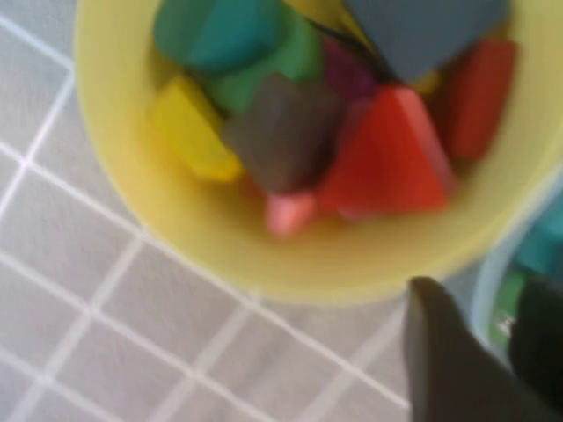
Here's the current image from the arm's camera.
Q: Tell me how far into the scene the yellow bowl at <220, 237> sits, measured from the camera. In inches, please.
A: 6.0 in
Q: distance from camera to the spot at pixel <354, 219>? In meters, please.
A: 0.159 m
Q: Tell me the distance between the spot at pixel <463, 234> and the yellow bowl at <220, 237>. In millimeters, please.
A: 66 mm
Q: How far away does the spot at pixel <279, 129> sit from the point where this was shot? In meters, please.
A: 0.142 m
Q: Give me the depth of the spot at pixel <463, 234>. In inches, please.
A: 5.5 in
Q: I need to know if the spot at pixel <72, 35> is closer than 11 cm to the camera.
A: No
